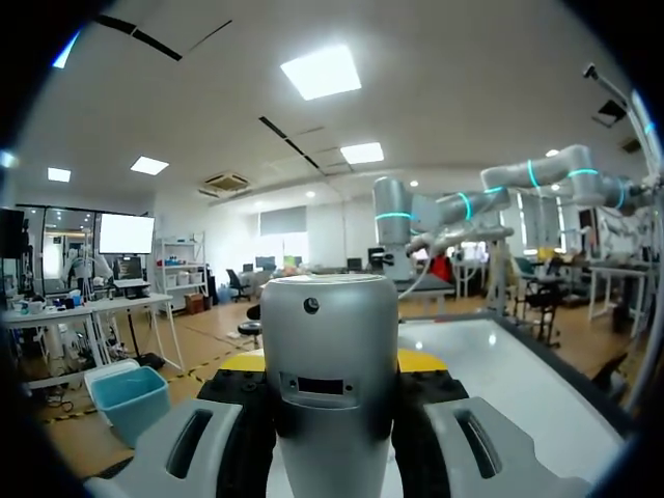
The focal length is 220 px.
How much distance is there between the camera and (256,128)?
2257 millimetres

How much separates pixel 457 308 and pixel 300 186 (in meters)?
3.775

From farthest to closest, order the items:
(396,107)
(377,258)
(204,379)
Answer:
(396,107) > (204,379) > (377,258)

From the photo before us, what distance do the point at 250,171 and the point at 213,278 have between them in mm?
2709

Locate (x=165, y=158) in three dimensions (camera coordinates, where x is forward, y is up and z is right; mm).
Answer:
(2315, 1489, -2596)

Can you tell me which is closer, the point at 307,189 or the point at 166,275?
the point at 166,275

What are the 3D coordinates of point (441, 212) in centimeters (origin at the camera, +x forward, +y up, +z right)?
(61.8, 13.8, 32.2)

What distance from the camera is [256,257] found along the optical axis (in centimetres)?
554.6

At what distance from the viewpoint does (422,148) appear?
3000 millimetres

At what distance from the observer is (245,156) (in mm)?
2933

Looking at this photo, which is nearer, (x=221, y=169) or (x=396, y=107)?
(x=396, y=107)

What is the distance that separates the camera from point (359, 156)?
3.281m

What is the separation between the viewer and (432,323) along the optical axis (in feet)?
2.250

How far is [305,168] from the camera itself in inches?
147.33

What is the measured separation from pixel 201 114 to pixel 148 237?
56.13 inches

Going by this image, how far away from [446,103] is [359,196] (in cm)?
348.3

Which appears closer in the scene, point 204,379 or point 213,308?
point 204,379

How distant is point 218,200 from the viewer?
4754 mm

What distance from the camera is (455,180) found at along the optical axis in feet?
12.971

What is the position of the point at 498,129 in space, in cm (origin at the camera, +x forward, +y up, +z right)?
(201.5, 174.5, 220.5)

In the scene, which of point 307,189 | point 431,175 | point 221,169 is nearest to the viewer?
point 221,169

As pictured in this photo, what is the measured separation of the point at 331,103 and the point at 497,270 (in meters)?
2.522

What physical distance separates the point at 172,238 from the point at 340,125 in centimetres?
393.8
